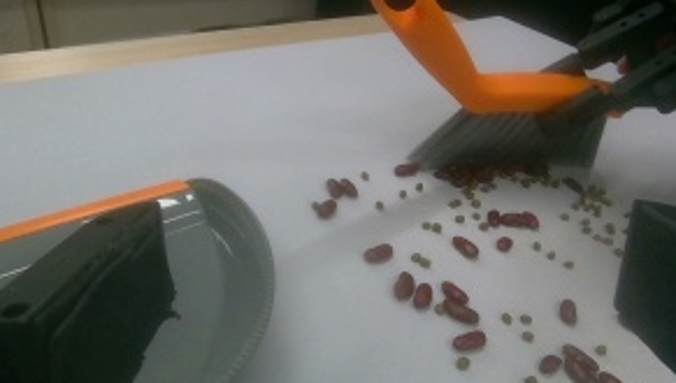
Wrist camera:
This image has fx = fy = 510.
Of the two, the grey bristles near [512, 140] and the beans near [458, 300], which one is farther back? the grey bristles
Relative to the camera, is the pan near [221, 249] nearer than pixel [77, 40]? yes
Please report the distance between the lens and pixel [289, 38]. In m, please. 0.548 meters
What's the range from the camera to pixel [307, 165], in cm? 31.7 centimeters
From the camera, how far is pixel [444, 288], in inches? 9.6 inches
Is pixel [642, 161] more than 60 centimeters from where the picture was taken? no
